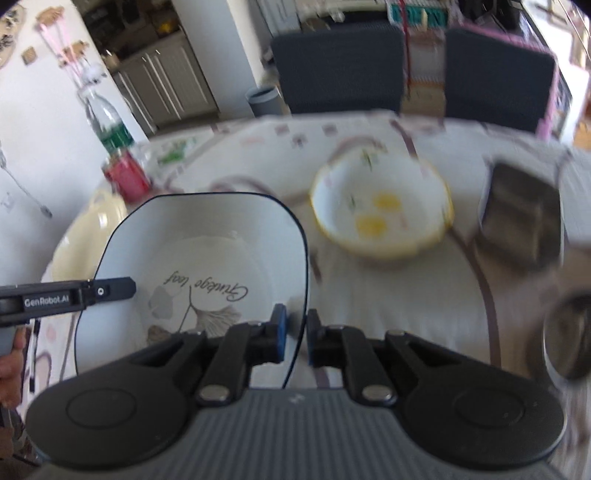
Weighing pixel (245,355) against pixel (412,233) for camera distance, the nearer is pixel (245,355).
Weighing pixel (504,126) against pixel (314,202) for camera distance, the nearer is pixel (314,202).
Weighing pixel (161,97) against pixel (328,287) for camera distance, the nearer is pixel (328,287).
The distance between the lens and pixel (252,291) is 18 centimetres.
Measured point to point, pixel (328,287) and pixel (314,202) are 9 centimetres apart.
